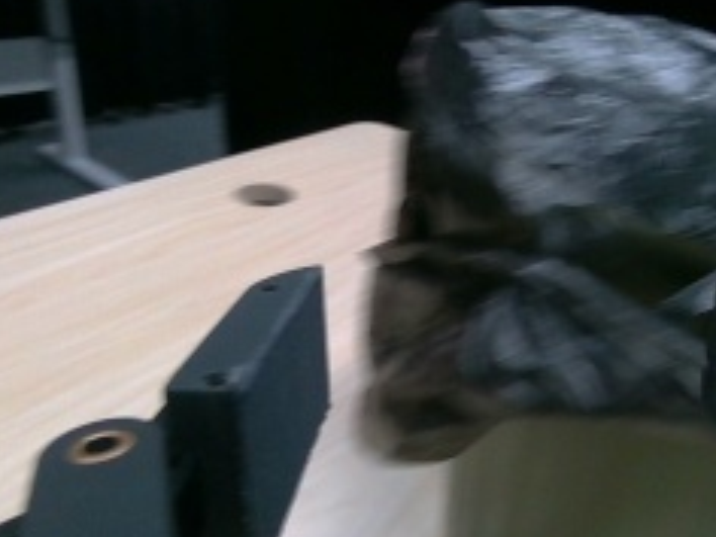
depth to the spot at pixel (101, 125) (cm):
260.9
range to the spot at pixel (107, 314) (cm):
43.8
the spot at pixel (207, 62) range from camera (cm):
280.2
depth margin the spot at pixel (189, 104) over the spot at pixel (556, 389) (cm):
267.6
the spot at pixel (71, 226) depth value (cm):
53.0
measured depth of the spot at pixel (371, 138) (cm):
76.0
